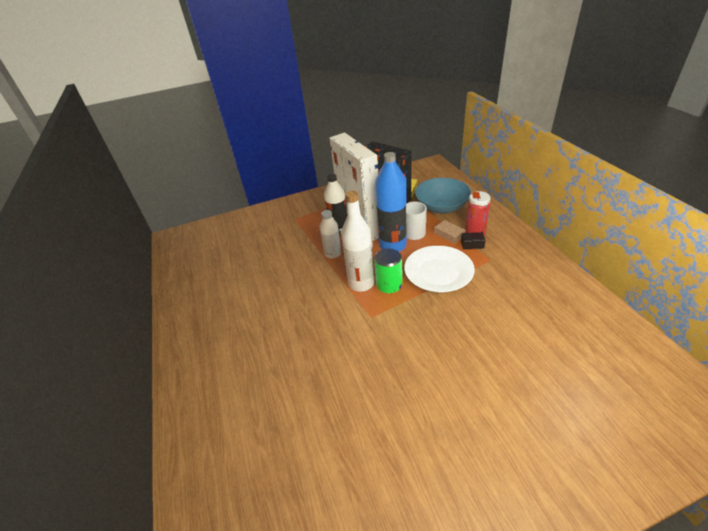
- What's the distance to the plate at 439,268 from the camera position in m? A rough figure will do.
- 1.2 m
- Straight-line distance, the bottle at 335,201 to the box at 473,241 in m? A rough figure will do.
- 0.4 m
- From this vantage point, how far off is the mug at 415,220 in m? A rough figure will do.
- 1.3 m
- Looking at this photo, what's the depth of the spot at pixel 330,177 in m? A rough figure will do.
- 1.3 m
- am i right that the spot at pixel 213,82 is further from camera than the spot at pixel 444,262
(Y/N)
- Y
- Is the separation between the spot at pixel 19,508 and the camera under 0.2 m? (Y/N)
- N
- The spot at pixel 330,177 and the mug at 415,220: distance in m? A rough figure will do.
- 0.3 m
